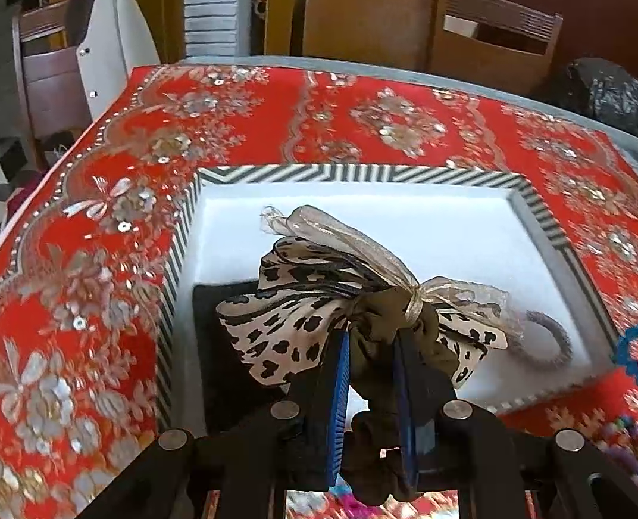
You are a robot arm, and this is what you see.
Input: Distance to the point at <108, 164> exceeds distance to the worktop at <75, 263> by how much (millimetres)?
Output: roughly 90 mm
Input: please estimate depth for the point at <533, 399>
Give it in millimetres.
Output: roughly 212 mm
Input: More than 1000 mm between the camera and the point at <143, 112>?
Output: no
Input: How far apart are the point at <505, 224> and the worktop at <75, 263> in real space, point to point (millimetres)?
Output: roughly 415 mm
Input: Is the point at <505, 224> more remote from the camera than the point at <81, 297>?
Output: yes
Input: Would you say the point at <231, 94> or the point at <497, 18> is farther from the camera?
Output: the point at <497, 18>
